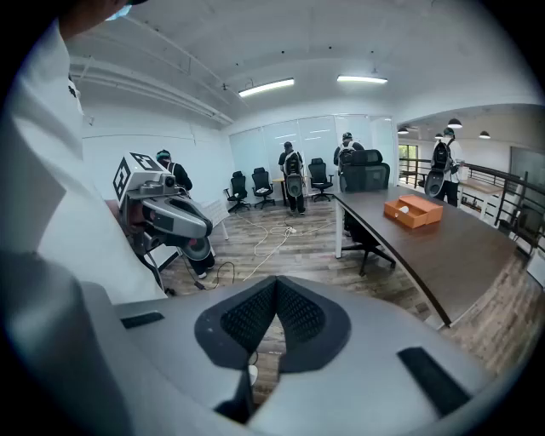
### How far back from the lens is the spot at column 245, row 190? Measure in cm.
It's about 403.4 centimetres away.

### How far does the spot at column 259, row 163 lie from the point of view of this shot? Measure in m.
Approximately 3.886 metres.

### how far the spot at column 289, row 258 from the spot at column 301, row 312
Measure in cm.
~163.8 centimetres

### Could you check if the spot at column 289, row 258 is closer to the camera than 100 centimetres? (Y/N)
N

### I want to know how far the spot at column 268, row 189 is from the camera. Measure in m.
Roughly 3.742 metres.

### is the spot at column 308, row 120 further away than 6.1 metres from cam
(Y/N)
N

